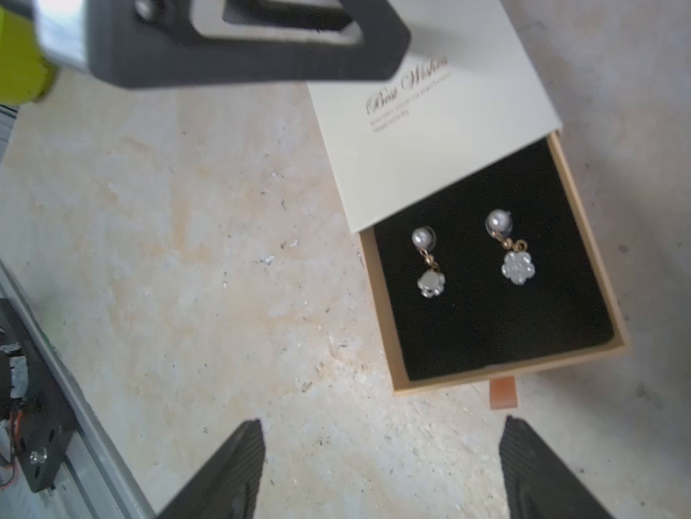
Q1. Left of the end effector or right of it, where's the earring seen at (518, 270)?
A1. Right

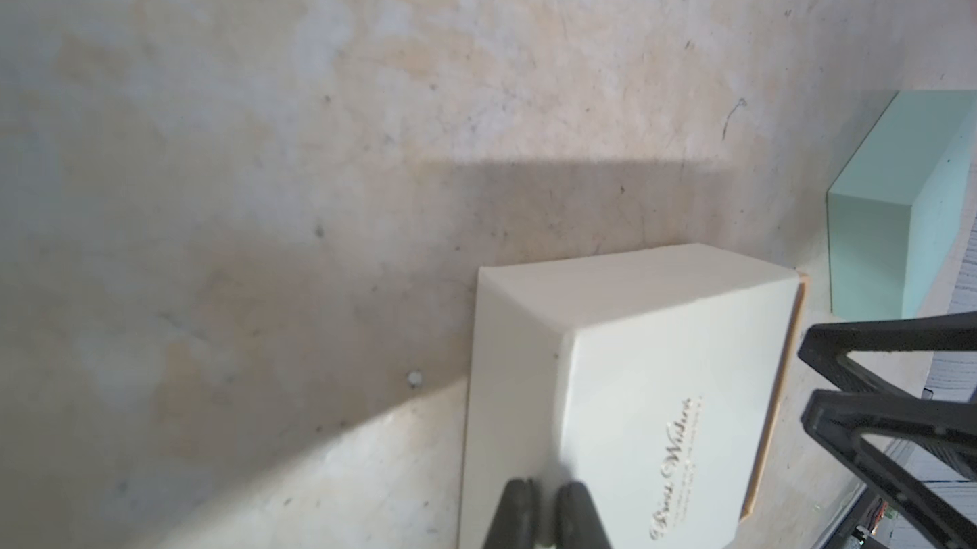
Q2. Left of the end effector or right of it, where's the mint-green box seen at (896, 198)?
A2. Right

